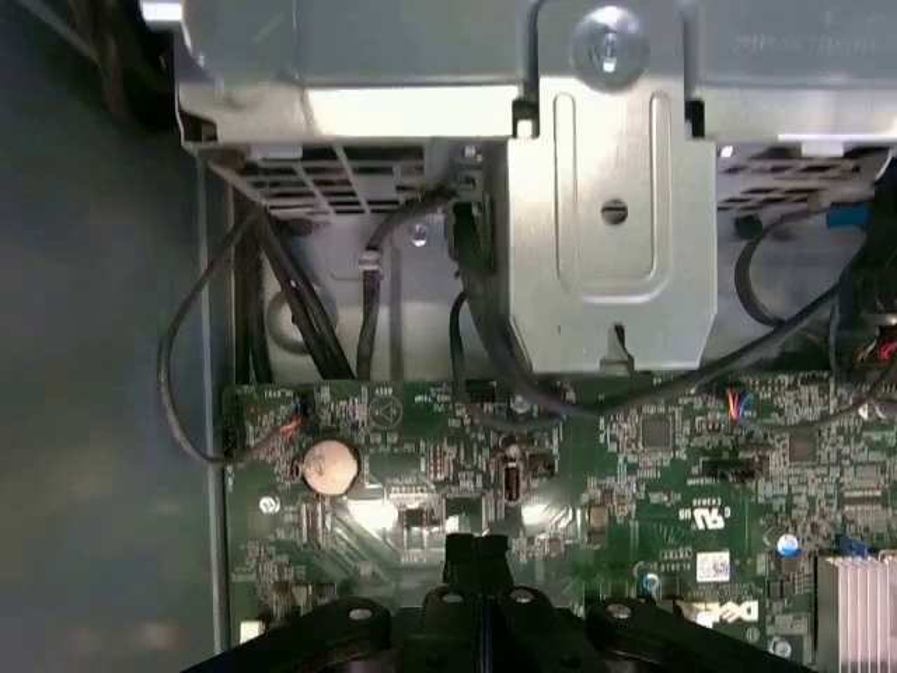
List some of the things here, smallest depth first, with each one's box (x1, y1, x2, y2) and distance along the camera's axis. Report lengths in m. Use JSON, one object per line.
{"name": "silver metal bracket", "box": [488, 0, 716, 373], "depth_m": 0.125}
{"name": "black cable", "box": [456, 208, 838, 418], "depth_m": 0.136}
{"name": "black cable", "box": [356, 186, 456, 381], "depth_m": 0.173}
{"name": "black cable", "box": [734, 208, 842, 327], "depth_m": 0.198}
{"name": "silver metal screw", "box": [259, 495, 280, 515], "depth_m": 0.203}
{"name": "silver heat sink", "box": [817, 558, 897, 673], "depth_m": 0.206}
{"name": "black cable", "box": [450, 292, 561, 433], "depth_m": 0.206}
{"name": "silver metal screw", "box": [510, 394, 533, 415], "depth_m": 0.207}
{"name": "green circuit board", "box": [226, 373, 897, 665], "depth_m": 0.211}
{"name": "silver metal screw", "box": [772, 639, 792, 659], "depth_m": 0.212}
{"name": "black cable", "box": [256, 216, 355, 380], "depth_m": 0.215}
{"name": "silver metal screw", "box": [411, 222, 429, 247], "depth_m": 0.215}
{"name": "black cable", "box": [233, 236, 251, 384], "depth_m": 0.216}
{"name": "black cable", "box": [242, 231, 273, 384], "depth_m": 0.217}

